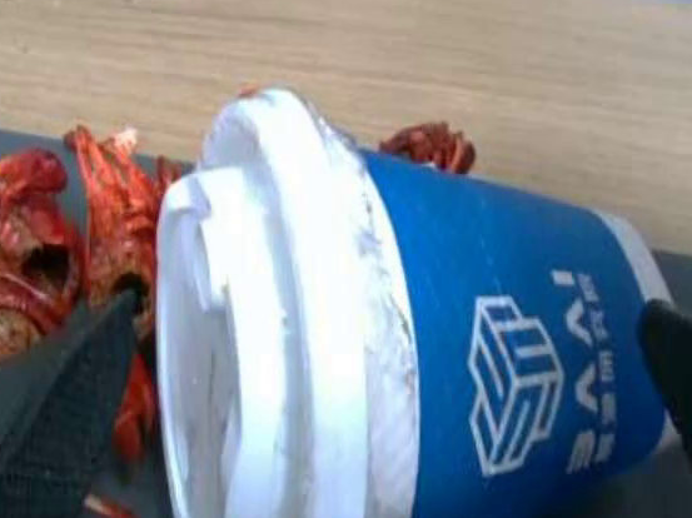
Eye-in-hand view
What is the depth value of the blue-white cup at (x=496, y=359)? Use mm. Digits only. 115
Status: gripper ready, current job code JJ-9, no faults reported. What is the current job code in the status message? The current job code is JJ-9.
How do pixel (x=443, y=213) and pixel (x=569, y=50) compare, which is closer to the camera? pixel (x=443, y=213)
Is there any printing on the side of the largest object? Yes, there is printing on its side.
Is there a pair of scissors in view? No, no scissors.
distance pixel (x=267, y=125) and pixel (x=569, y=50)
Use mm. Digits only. 287
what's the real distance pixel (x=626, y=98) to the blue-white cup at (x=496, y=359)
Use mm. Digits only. 248
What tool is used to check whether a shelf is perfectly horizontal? A spirit level.
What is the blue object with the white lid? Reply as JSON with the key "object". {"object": "disposable cup"}
